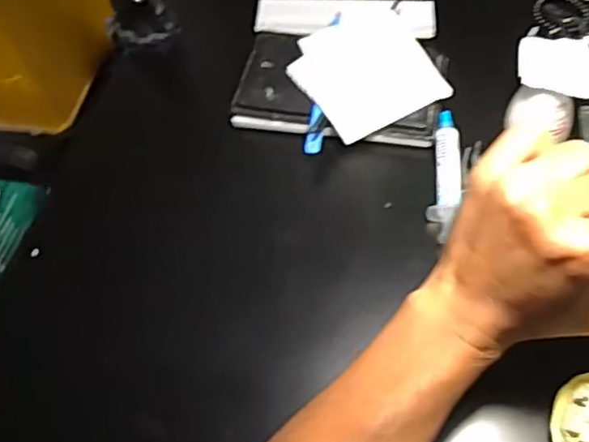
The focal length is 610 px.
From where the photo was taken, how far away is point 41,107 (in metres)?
0.673

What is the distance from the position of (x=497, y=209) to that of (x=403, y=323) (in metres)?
0.076

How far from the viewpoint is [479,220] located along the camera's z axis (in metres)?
0.282

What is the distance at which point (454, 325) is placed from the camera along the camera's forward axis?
0.292m

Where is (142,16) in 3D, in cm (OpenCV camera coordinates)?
(-11.4, -16.2, 54.8)

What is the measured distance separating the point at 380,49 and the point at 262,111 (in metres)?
0.106

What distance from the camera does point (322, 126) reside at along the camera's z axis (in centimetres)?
45.9

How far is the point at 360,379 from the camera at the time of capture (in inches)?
11.61

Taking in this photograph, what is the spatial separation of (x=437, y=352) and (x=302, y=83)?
26.5 centimetres

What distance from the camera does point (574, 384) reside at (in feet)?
1.052

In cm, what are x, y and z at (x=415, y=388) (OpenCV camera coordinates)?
(5.8, 8.1, 28.2)

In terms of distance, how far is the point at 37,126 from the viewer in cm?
68.2

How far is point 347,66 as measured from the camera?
0.488 metres

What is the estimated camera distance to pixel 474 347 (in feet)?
0.941

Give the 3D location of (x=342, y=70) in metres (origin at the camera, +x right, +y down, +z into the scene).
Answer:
(0.040, -0.115, 0.485)

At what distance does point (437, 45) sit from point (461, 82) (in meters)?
0.052
